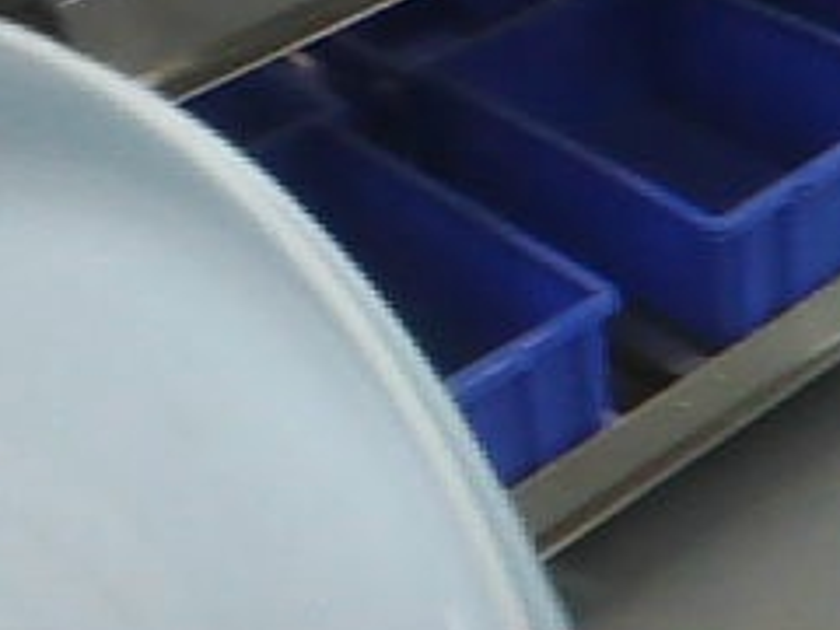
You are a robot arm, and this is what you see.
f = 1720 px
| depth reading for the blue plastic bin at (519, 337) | 1.616 m |
